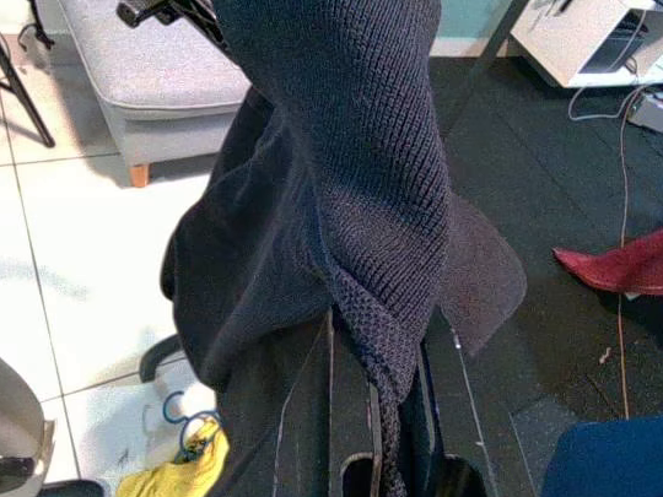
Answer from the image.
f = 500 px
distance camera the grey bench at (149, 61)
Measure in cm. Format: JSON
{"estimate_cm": 86.1}
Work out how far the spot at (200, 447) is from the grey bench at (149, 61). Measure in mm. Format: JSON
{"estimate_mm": 669}
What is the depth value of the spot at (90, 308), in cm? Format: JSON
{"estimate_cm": 94.1}
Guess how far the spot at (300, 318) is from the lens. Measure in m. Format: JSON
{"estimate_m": 0.123}
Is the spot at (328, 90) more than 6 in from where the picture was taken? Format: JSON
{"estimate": false}
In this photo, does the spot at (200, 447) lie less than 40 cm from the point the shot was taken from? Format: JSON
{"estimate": false}
